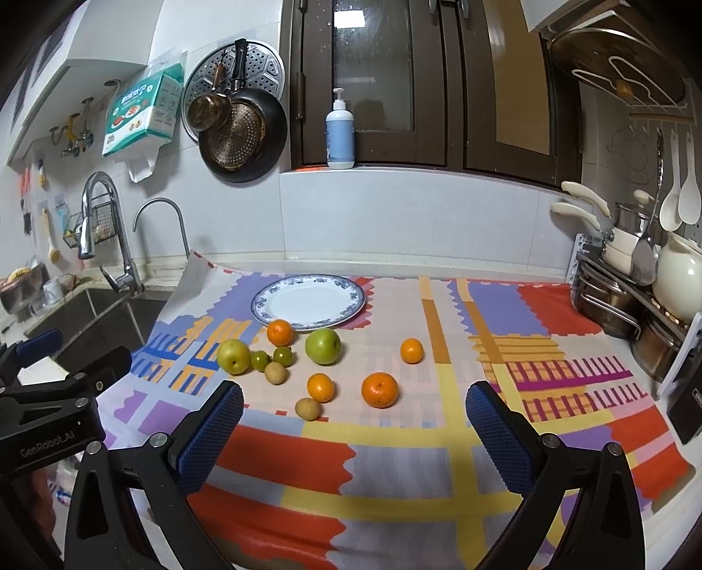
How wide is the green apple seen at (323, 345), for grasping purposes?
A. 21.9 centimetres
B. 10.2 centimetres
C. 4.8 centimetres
C.
